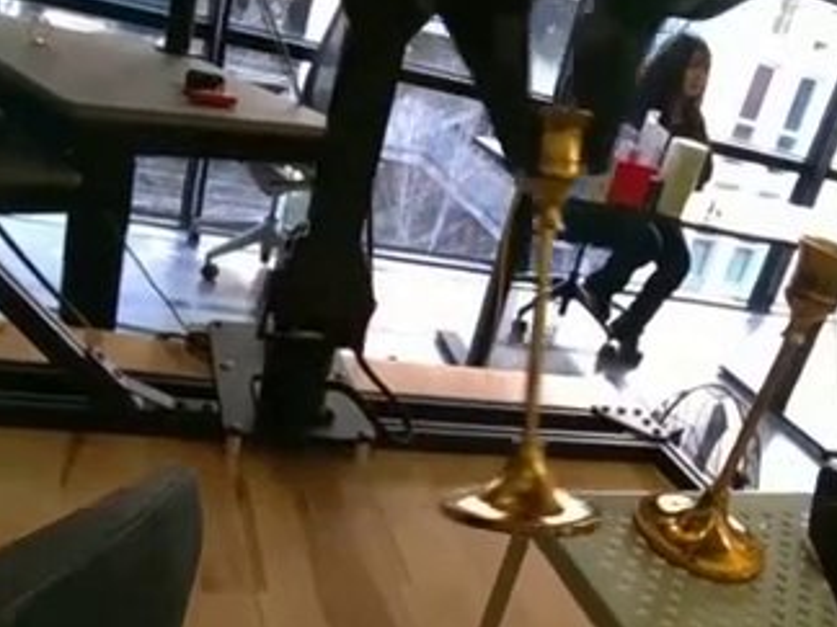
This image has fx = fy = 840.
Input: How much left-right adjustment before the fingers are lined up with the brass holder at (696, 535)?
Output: 11.2 centimetres to the right
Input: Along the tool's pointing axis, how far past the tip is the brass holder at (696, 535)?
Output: approx. 25.6 centimetres
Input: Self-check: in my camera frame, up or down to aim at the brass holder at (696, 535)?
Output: down
